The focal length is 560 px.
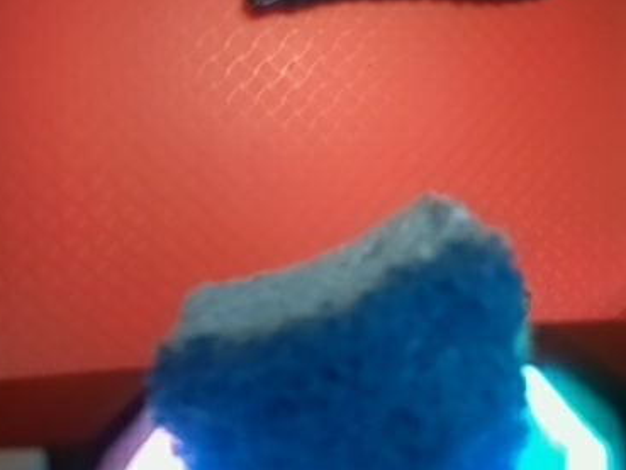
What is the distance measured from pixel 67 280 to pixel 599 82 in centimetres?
25.1

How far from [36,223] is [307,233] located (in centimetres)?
10.6

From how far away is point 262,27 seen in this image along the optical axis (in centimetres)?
21.8

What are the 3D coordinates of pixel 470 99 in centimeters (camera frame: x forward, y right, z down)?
(23.9, 6.9, -5.9)

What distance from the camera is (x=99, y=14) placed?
0.207 meters

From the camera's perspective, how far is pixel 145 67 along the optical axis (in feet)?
0.700

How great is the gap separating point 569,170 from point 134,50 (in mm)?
199

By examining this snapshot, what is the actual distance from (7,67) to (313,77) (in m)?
0.115

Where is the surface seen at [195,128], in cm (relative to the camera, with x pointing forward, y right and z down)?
(22.1, -4.7, -4.2)

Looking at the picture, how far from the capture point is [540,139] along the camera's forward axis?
9.84 inches

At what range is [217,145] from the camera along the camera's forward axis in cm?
22.4

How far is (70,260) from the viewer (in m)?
0.224

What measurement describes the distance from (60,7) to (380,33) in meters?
0.125

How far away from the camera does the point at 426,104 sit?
23.6cm

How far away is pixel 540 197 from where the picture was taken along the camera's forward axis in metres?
0.256

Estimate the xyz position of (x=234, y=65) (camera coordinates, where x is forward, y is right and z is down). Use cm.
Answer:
(21.9, -3.1, -6.7)

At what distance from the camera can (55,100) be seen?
0.211 meters

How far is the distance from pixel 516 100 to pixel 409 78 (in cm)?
5.2
